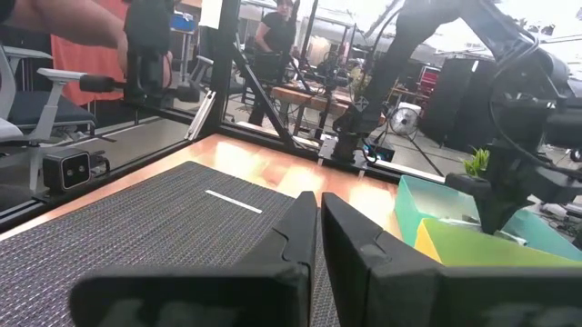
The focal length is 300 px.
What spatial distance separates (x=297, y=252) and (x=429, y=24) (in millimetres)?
648

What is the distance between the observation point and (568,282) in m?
0.035

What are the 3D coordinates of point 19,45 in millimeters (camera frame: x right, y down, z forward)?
(-1639, -703, 1763)

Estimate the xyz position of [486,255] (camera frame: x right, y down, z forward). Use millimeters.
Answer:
(275, 132, 415)

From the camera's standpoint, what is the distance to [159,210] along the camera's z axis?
40.6 centimetres

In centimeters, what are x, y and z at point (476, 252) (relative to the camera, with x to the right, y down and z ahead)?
(26.2, 12.8, 41.5)

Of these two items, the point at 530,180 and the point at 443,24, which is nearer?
the point at 530,180

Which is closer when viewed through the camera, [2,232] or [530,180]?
[2,232]

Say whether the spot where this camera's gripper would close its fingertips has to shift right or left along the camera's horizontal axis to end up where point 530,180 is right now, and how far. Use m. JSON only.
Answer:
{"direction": "right", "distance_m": 0.326}

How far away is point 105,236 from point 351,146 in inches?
22.05

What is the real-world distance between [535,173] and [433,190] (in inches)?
8.42

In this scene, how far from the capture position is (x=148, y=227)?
0.367m

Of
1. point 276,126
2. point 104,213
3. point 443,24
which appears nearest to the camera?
point 104,213

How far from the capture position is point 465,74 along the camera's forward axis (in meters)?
4.457

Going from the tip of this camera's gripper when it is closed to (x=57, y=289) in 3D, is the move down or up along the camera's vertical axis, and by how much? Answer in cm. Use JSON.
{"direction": "down", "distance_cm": 9.3}

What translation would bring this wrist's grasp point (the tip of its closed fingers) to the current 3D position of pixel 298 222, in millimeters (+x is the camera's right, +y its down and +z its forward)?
(-9, -2, -28)

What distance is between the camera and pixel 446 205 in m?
0.616

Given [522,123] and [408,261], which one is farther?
[522,123]

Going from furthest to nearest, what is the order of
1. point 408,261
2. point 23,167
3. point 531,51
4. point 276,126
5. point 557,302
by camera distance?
1. point 23,167
2. point 276,126
3. point 531,51
4. point 408,261
5. point 557,302

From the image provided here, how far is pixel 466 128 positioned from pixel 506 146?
15.716 feet

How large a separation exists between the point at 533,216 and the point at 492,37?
1.108ft

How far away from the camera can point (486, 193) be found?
427 mm

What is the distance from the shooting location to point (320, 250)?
1.325 feet

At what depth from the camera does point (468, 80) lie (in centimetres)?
443.4

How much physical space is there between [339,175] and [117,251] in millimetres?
491

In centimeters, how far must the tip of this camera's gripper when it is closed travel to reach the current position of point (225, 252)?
27.7

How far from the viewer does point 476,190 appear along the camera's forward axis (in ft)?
1.389
